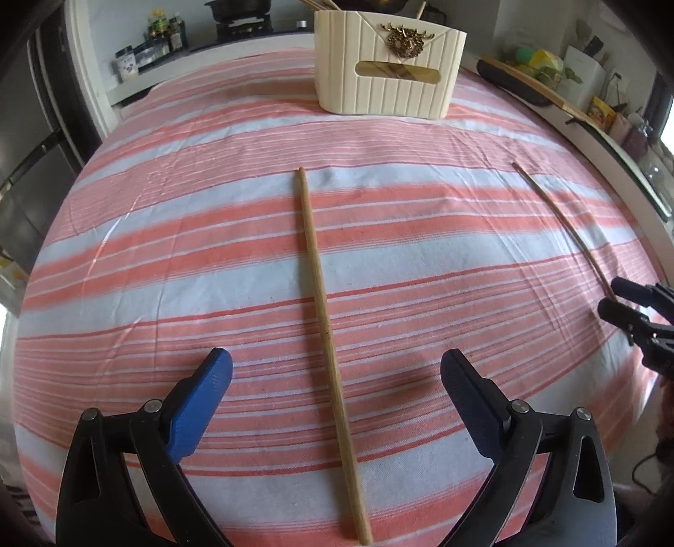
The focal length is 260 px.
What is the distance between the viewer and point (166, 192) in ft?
0.573

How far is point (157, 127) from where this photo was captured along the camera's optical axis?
0.246 meters

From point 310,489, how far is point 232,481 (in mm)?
35

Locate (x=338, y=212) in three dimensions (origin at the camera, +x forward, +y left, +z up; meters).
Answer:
(0.164, -0.002, 0.043)

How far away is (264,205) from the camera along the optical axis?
0.544 ft

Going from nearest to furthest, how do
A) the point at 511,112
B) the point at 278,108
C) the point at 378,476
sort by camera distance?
1. the point at 378,476
2. the point at 278,108
3. the point at 511,112

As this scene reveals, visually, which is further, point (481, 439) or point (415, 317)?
point (415, 317)

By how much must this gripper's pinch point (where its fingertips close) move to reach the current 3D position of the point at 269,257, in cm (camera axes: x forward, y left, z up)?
(1.4, 3.7, 4.7)

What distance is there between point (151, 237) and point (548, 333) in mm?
275

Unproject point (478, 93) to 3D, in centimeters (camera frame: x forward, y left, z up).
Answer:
(35.0, -27.8, 35.9)

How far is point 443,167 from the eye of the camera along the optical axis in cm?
19.9

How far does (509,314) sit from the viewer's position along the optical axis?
0.421ft

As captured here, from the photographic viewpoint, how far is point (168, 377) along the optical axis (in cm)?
10.5

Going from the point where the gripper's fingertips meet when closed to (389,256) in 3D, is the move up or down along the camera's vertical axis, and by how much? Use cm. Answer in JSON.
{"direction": "up", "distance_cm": 4.8}

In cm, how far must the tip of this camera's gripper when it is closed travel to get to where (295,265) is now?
4.8

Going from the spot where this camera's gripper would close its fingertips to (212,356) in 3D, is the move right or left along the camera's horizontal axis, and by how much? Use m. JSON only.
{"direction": "left", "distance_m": 0.051}

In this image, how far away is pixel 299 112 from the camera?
9.59 inches

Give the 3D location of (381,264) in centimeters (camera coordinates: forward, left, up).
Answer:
(14.4, -2.6, 0.8)

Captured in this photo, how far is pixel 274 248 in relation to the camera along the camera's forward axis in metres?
0.147

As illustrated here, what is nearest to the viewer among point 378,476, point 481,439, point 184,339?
point 481,439

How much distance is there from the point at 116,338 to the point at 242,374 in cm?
8.8

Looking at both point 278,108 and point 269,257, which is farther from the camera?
point 278,108

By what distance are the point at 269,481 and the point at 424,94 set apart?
0.350m

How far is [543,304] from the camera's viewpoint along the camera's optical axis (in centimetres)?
13.2

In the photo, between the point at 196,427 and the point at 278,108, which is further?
the point at 278,108

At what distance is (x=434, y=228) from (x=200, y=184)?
17.9 cm

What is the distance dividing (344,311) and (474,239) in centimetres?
10.2
